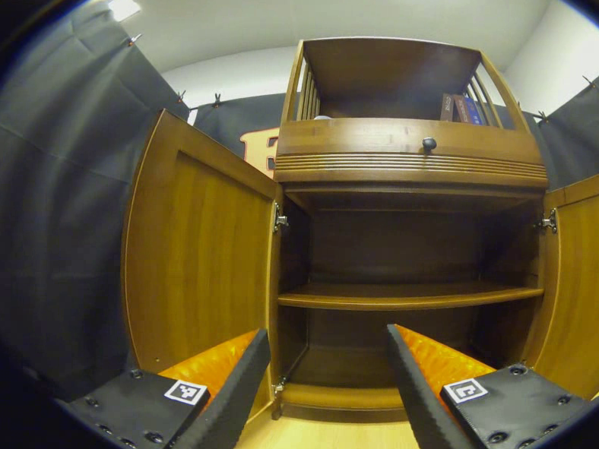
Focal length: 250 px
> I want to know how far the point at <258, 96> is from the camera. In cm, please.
113.2 centimeters
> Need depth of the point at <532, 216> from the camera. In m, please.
0.343 meters
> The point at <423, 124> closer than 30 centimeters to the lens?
no
